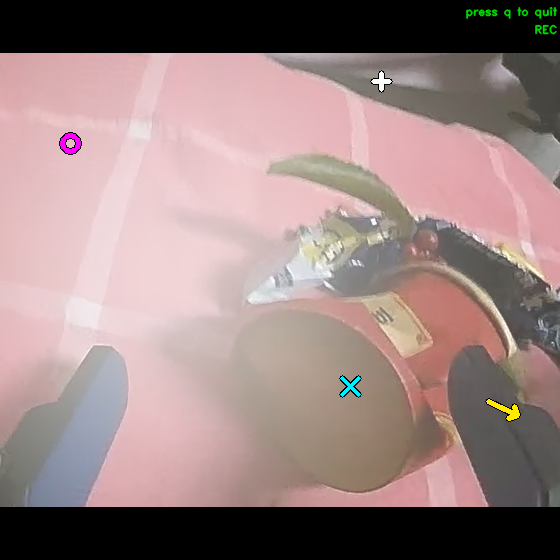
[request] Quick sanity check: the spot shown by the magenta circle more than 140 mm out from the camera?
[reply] yes
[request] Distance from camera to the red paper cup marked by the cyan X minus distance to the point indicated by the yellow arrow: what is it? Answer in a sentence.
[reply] It's 23 mm farther away.
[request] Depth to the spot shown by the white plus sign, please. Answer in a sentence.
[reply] It's 982 mm away.
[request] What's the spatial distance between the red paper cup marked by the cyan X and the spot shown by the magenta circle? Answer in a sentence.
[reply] My estimate is 147 mm.
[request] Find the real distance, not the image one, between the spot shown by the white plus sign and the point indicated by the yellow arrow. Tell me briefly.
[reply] Best guess: 1002 mm.
